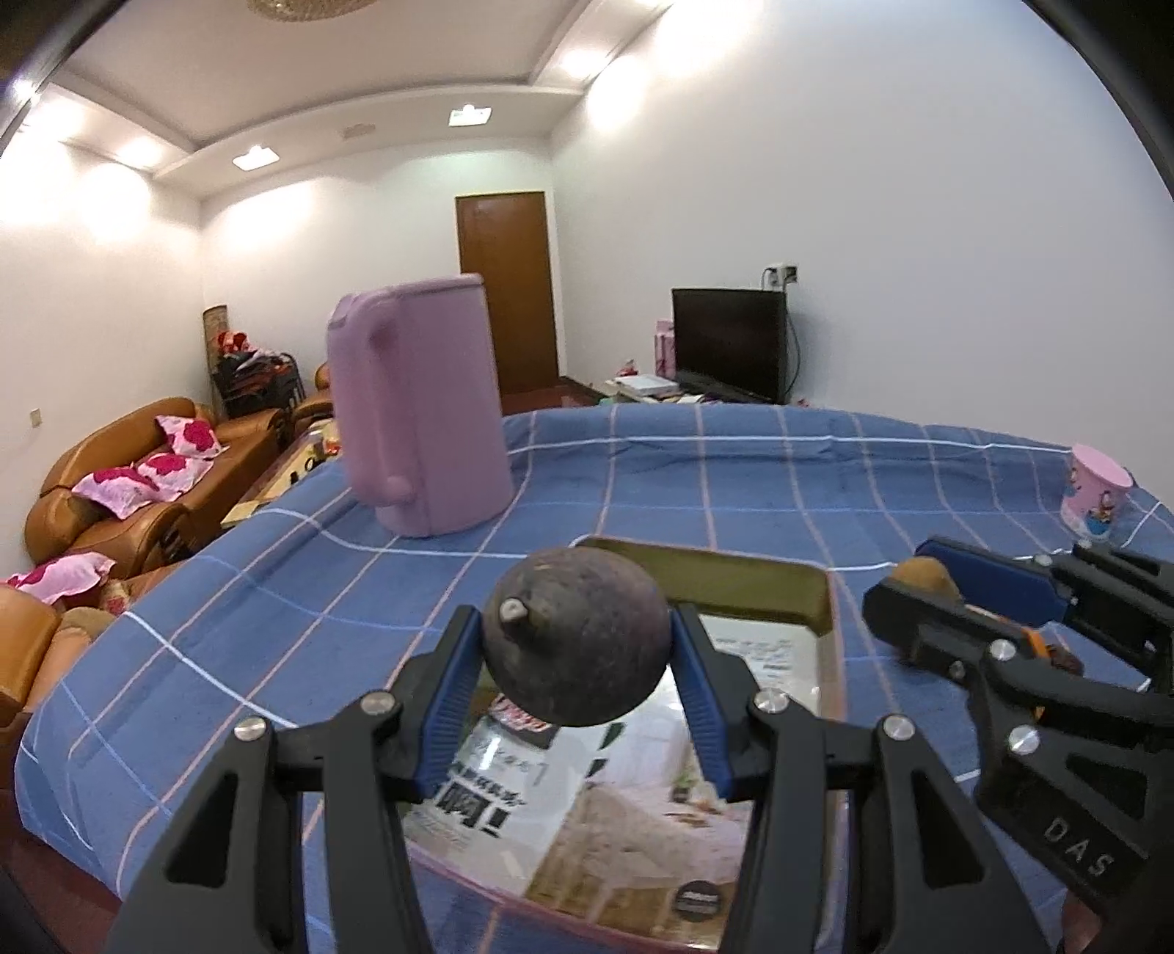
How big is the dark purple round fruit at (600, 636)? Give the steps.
Real span ≈ 4.5 cm
Endpoints: (484, 636), (671, 636)
Apparent span = 671 - 484 = 187 px
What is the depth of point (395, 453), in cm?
33.8
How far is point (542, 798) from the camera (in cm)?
15.8
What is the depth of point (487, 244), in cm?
367.3
